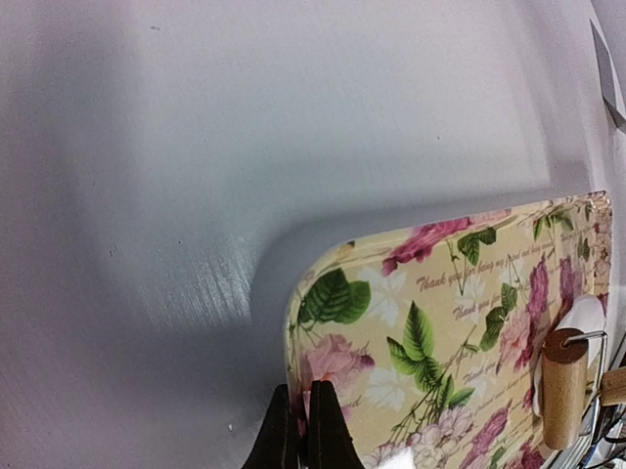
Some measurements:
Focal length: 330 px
Looking at this photo, what's the depth of pixel (x=99, y=318)? Write numbers in words.
Answer:
Three inches
Find out if pixel (x=457, y=456) is farther than 9 inches from the camera
Answer:
No
Can you tell how far pixel (x=90, y=181) is from the camera? Write numbers in words.
Answer:
Three inches
Does pixel (x=375, y=417) lie farther from the camera than pixel (x=148, y=406)?
Answer:
Yes
In the actual world, pixel (x=457, y=456) is how far from pixel (x=148, y=406)? Write numbers in words.
Answer:
Six inches
What's the range from the camera to pixel (x=276, y=75)? Write numbers in words.
Answer:
Four inches
